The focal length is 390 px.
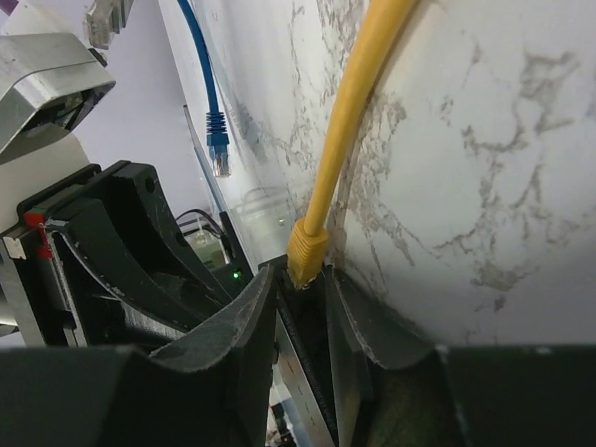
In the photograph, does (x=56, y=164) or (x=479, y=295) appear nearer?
(x=479, y=295)

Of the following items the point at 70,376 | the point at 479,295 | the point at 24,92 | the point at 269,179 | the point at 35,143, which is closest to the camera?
the point at 70,376

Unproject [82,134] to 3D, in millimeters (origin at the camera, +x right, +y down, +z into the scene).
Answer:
(-333, -138, 606)

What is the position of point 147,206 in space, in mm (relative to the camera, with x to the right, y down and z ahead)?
(-73, -8, 190)

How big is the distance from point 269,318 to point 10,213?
0.359ft

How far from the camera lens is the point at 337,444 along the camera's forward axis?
13.3 cm

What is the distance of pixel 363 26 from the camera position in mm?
68

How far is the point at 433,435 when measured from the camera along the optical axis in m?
0.040

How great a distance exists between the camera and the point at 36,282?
0.160m

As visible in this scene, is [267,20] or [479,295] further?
[267,20]

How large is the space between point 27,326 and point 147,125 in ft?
1.768

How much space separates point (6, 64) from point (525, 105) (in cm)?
14.2

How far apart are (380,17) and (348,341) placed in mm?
62

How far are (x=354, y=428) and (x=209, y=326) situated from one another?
0.126ft

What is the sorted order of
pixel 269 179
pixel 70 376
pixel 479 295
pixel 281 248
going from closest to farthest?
pixel 70 376, pixel 479 295, pixel 269 179, pixel 281 248

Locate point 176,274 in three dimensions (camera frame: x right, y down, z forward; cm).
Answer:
(-6.3, 2.7, 20.5)

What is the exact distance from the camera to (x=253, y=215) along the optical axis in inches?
12.33

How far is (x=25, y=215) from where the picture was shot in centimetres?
15.1

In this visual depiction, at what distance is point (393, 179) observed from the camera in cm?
8.6

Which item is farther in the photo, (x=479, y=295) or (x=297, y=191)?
(x=297, y=191)

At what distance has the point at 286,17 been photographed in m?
0.111

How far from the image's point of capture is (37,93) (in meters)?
0.124

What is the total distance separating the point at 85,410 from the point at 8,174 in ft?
0.497
